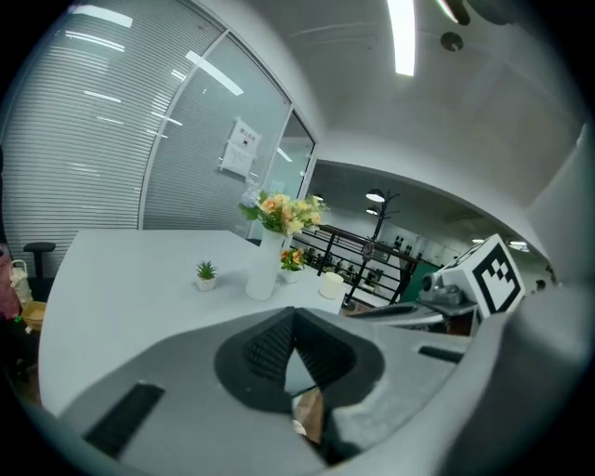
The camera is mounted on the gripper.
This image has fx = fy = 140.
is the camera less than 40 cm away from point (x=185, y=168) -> No
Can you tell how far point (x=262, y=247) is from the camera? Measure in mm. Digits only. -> 414
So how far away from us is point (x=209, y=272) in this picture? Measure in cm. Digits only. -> 38.2
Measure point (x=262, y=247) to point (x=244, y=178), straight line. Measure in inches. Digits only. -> 44.9
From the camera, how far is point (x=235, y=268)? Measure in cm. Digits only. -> 57.9
